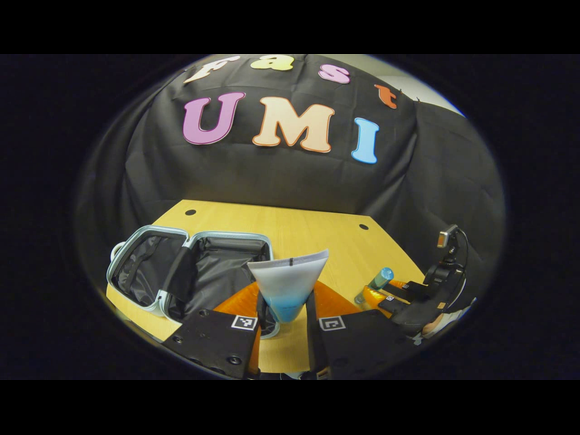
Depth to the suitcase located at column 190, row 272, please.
Somewhere near 264 mm.

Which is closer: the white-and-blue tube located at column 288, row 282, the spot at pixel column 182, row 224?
The white-and-blue tube located at column 288, row 282 is nearer the lens.

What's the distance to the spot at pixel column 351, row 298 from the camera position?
Depth: 301 mm.

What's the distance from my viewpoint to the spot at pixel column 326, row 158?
About 585 mm from the camera.

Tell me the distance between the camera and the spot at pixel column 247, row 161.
Estimated at 560 mm.

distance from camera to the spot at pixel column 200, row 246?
About 357 mm from the camera.

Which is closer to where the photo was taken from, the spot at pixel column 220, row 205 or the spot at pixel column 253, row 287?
That's the spot at pixel column 253, row 287.

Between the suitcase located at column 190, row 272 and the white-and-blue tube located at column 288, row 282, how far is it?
That's roughly 310 mm.

